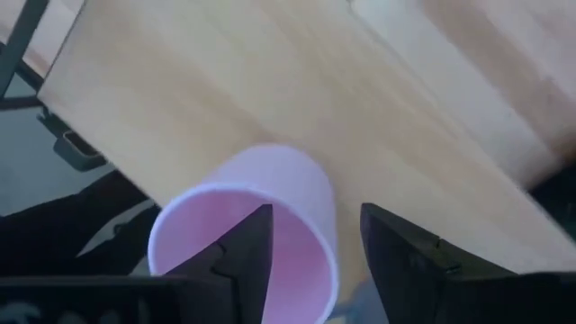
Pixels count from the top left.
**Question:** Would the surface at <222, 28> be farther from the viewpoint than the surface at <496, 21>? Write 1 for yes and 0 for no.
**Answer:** 0

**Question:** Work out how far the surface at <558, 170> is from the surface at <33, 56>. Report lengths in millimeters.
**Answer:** 642 millimeters

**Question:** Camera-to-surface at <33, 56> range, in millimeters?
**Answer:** 376 millimeters

